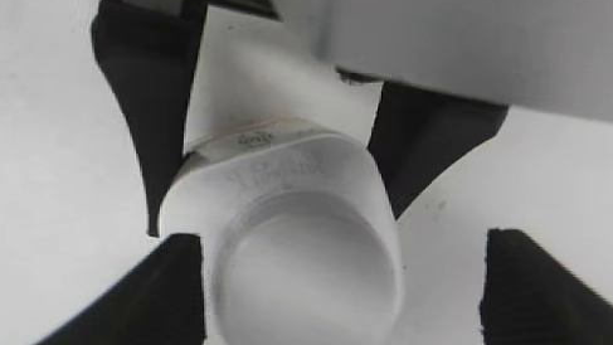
In image coordinates where y increases downward, which object has the smaller y value: the bottle located at (271, 174) or the cap located at (306, 288)?
the bottle
Suppose the photo is turned upside down. Does the cap located at (306, 288) end up nearer the bottom than the bottle located at (271, 174)?
no
